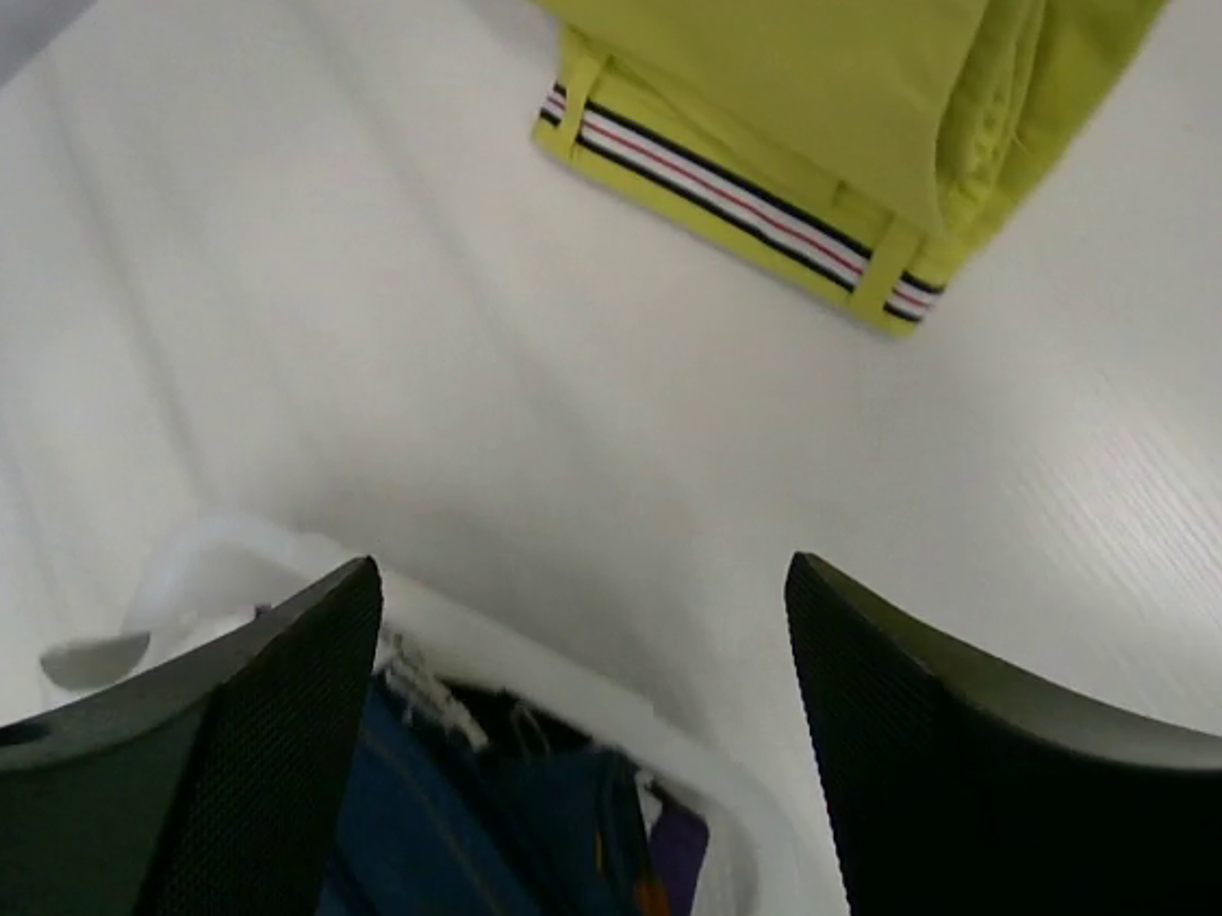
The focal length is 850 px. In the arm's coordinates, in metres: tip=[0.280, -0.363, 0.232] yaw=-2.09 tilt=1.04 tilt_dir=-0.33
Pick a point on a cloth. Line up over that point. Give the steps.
Cloth: at (841, 113)
Spot straight below the gripper: (750, 578)
Error right in the image ≈ 0.047 m
Error up in the image ≈ 0.137 m
Image right, in the arm's axes = (cos(yaw), sin(yaw)) = (cos(-2.09), sin(-2.09)) = (-0.496, -0.868)
Image up, in the arm's axes = (-sin(yaw), cos(yaw)) = (0.868, -0.496)
Move = error right × image right + error up × image up = 0.047 × (-0.496, -0.868) + 0.137 × (0.868, -0.496) = (0.096, -0.109) m
New position = tip + move = (0.280, -0.363) + (0.096, -0.109) = (0.376, -0.472) m
Distance to move = √(0.096² + (-0.109)²) = 0.145 m
Lined up before moving (within 0.02 m)? 0.145 ≥ 0.02, so no
